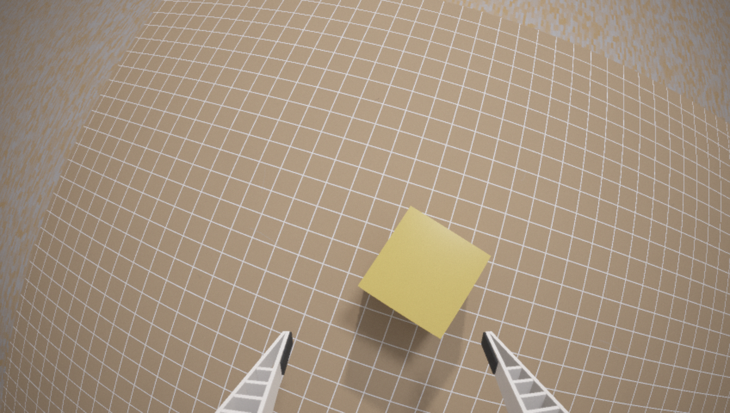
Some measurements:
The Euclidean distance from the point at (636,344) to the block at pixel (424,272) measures 20.0 centimeters.
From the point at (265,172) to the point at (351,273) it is 10.3 centimeters.
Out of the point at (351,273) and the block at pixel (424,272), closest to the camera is the block at pixel (424,272).
